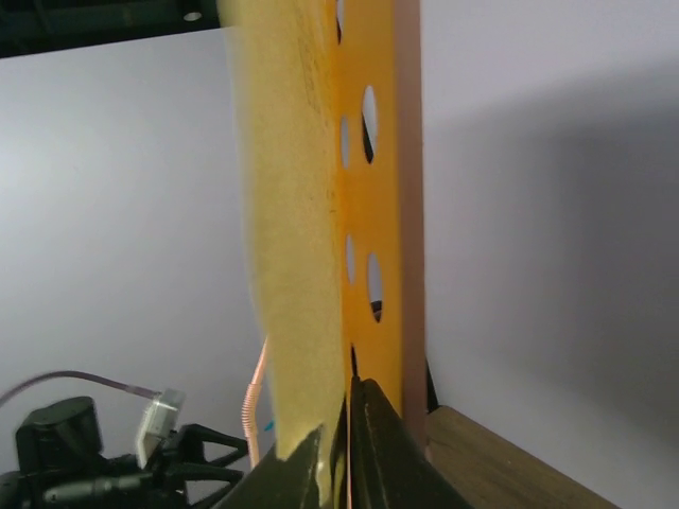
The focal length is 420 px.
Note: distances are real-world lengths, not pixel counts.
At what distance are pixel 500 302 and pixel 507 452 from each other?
1.048 feet

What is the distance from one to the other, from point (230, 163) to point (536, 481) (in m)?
0.81

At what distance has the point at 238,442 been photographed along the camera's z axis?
0.51 m

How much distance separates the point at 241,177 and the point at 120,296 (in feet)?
1.04

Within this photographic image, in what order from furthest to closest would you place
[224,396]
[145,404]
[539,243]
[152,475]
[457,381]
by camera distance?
1. [457,381]
2. [224,396]
3. [145,404]
4. [539,243]
5. [152,475]

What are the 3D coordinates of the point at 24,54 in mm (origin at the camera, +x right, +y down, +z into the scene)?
(-503, -322, 660)

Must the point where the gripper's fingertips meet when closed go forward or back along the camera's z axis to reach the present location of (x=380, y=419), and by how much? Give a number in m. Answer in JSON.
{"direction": "back", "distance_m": 0.023}

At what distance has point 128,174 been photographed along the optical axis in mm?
738

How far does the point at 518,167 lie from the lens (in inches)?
23.73

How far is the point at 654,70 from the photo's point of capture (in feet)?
1.38

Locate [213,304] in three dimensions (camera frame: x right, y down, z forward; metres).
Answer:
(-0.246, 0.100, 0.821)

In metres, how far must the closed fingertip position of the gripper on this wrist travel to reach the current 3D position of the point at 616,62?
0.52

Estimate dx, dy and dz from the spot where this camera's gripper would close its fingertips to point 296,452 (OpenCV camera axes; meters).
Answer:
(-0.008, -0.005, -0.034)

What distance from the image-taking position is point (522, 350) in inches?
28.26

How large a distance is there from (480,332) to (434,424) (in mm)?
288

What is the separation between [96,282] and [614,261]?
809 millimetres

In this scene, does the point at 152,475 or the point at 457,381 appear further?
the point at 457,381

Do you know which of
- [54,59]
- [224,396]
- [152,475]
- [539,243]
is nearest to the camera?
[152,475]

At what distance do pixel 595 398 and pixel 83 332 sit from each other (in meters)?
0.85

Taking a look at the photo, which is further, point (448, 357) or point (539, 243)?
point (448, 357)

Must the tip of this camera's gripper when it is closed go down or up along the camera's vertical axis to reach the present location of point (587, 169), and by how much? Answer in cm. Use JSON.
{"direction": "up", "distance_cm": 14.1}

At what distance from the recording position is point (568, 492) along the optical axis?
0.69m

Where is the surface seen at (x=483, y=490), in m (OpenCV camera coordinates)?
(0.264, 0.428, 0.742)

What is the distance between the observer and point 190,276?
79.7 centimetres

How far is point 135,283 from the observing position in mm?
757

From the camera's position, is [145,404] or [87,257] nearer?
[87,257]

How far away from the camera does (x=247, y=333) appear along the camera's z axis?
856 mm
